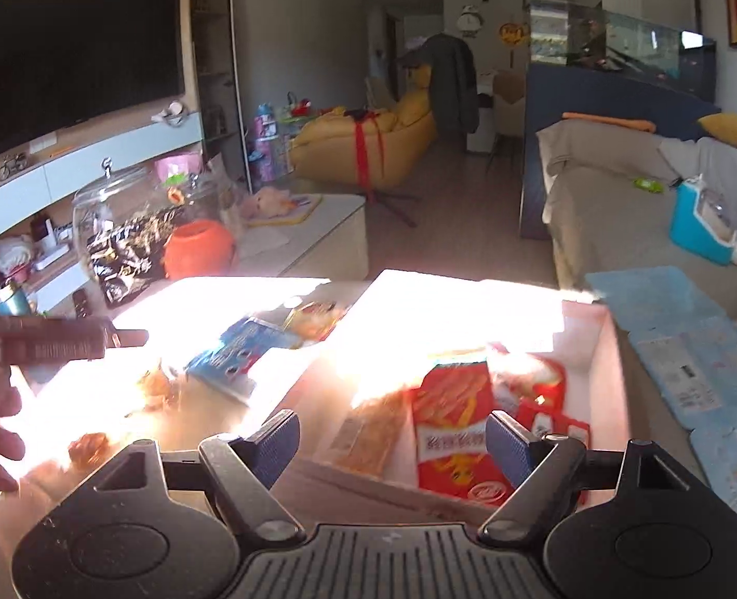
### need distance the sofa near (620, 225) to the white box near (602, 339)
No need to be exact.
They're about 29 inches apart.

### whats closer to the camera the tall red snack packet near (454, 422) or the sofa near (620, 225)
The closer one is the tall red snack packet.

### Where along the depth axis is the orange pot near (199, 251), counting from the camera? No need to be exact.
It's roughly 25 inches from the lens.

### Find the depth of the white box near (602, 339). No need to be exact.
It's 10 inches away.

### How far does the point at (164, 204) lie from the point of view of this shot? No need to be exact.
The point at (164, 204) sits about 28 inches away.

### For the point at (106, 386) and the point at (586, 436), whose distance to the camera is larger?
the point at (106, 386)

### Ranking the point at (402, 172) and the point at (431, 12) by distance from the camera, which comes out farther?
The point at (431, 12) is the farther one.

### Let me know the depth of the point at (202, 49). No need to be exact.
The point at (202, 49) sits about 81 inches away.

